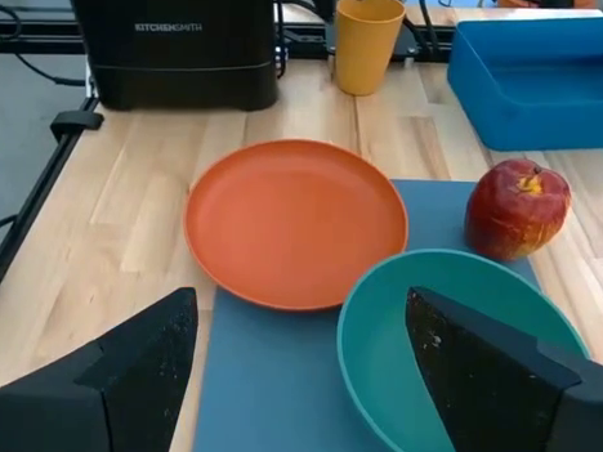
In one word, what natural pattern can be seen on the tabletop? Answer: Woodgrain
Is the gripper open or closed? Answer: The gripper is open.
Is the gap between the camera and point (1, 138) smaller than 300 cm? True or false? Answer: true
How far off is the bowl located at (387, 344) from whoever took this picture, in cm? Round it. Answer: 31 cm
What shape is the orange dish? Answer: Round and shallow
